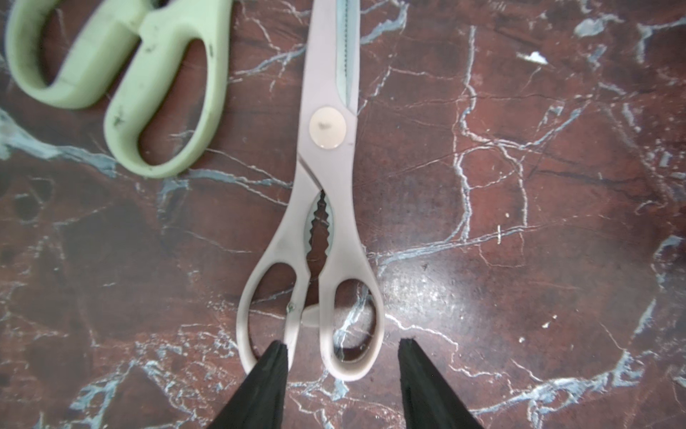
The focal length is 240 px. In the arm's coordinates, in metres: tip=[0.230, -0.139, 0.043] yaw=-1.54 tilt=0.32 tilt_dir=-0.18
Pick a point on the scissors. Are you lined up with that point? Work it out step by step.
Scissors: at (122, 23)
Where the gripper would land: (338, 304)
Error right in the picture ≈ -0.084 m
Error up in the picture ≈ 0.119 m
Picture right, in the arm's axes = (cos(yaw), sin(yaw)) = (cos(-1.54), sin(-1.54)) = (0.031, -1.000)
Picture up, in the arm's axes = (-sin(yaw), cos(yaw)) = (1.000, 0.031)
Move = error right × picture right + error up × picture up = -0.084 × (0.031, -1.000) + 0.119 × (1.000, 0.031) = (0.116, 0.088) m
Goal = tip + move = (0.230, -0.139) + (0.116, 0.088) = (0.346, -0.051) m
Length of the move = √(0.116² + 0.088²) = 0.146 m
Lined up (within 0.02 m)? 0.146 ≥ 0.02, so no
